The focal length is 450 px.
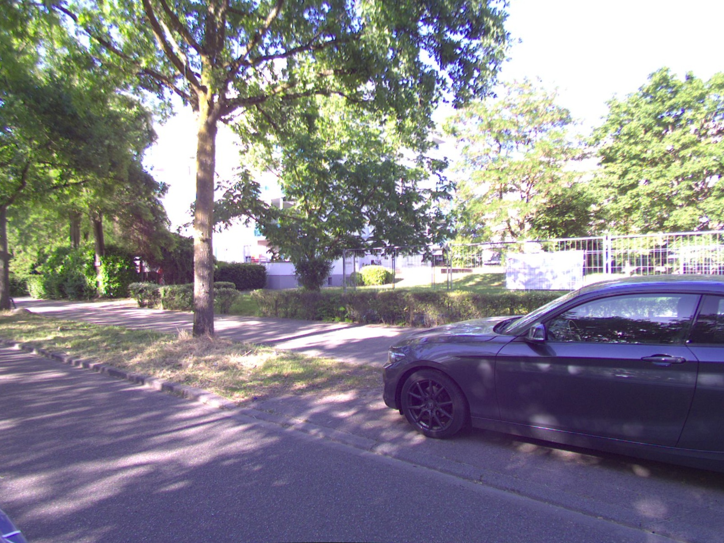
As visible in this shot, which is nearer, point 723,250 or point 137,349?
point 137,349

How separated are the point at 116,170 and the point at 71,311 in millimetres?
6287

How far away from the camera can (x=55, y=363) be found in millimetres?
8112

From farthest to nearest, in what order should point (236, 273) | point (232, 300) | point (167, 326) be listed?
1. point (236, 273)
2. point (232, 300)
3. point (167, 326)

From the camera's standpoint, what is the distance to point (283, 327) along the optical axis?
1194 cm

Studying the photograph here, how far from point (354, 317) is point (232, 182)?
601cm

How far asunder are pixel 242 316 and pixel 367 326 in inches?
226

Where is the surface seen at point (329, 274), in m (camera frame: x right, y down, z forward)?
(-1.26, 0.11, 16.91)

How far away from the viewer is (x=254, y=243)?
33.7m

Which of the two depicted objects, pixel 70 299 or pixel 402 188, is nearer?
pixel 402 188

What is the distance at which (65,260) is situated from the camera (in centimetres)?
2491

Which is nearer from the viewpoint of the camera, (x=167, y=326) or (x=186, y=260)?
(x=167, y=326)

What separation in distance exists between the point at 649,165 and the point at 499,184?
290 inches

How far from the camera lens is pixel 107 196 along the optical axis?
67.1 feet

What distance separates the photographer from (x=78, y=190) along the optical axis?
59.2ft

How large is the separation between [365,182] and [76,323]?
33.3ft

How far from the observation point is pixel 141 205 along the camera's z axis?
2180 centimetres

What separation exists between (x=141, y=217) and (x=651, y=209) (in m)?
23.7

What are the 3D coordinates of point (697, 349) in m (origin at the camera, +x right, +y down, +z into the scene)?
(2.17, 0.49, 3.09)

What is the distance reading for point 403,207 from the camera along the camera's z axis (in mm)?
15557

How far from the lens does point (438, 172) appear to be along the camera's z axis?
643 inches

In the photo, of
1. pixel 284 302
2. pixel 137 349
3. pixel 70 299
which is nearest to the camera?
pixel 137 349

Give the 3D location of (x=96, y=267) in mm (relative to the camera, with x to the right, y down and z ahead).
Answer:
(-13967, -194, 22813)
